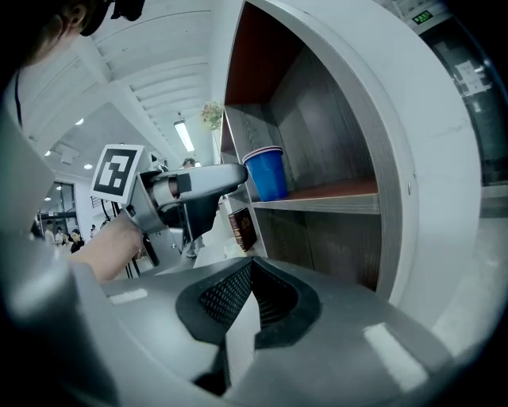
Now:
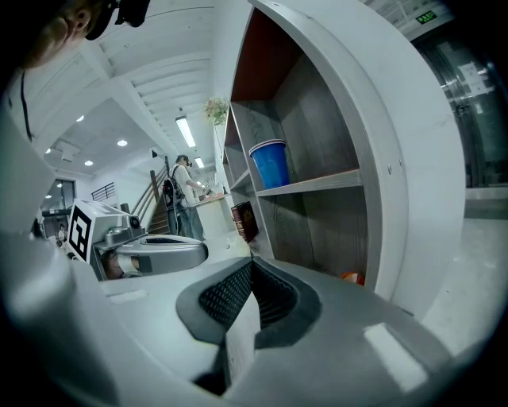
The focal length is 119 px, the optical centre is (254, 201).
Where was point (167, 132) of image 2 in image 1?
[165, 136]
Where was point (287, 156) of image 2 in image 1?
[285, 164]
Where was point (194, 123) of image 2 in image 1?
[192, 128]
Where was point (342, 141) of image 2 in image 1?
[345, 147]
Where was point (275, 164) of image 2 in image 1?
[271, 174]
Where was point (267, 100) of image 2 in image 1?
[263, 103]
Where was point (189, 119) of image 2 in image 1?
[187, 124]
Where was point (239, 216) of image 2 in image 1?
[236, 224]
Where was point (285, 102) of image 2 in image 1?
[282, 105]
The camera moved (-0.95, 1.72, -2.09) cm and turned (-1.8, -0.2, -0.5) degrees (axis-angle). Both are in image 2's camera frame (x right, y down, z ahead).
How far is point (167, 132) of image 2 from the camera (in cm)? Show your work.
In image 1: (165, 136)
Lens distortion: too large to triangulate
Estimated depth ≈ 217.9 cm
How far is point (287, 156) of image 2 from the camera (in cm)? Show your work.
In image 1: (285, 164)
Lens distortion: small
With the camera's turn undone = (285, 164) rotated by (1.8, 0.2, 0.5) degrees = (286, 160)
Disparity in y = 160 − 156 = 4 px, too small to triangulate
Estimated depth ≈ 32.7 cm
